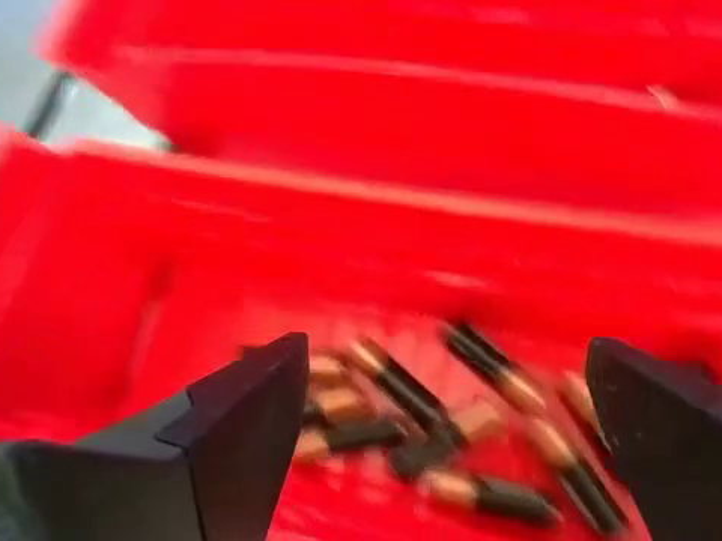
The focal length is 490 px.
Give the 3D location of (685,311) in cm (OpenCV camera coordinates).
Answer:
(10.9, 1.4, 15.6)

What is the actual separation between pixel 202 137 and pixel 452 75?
0.13 m

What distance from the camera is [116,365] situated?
246 mm

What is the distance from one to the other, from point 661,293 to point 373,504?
136 millimetres

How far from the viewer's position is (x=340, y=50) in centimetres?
26.9

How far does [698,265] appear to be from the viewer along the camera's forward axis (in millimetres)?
131

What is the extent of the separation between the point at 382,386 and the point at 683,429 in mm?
152

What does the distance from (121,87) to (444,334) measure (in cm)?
17.3

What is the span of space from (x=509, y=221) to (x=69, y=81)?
1.119 feet

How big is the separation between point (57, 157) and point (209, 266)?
7.9cm

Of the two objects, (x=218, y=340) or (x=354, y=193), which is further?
(x=218, y=340)

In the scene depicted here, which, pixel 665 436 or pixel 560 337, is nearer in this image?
pixel 665 436

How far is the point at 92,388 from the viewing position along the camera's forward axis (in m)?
0.23

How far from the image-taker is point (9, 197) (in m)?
0.19

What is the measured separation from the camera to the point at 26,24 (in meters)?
0.38

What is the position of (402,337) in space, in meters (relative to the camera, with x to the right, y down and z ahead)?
(0.020, 0.031, 0.225)

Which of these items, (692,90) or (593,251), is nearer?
(593,251)

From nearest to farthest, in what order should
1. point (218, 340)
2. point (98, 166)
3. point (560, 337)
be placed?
point (98, 166) → point (560, 337) → point (218, 340)

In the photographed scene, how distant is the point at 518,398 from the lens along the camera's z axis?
0.647ft

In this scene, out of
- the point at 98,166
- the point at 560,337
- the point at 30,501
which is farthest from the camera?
the point at 560,337

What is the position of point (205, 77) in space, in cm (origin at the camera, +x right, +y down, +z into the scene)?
(-5.9, -7.4, 19.0)

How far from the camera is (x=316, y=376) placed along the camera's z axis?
0.716 ft

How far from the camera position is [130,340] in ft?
0.83
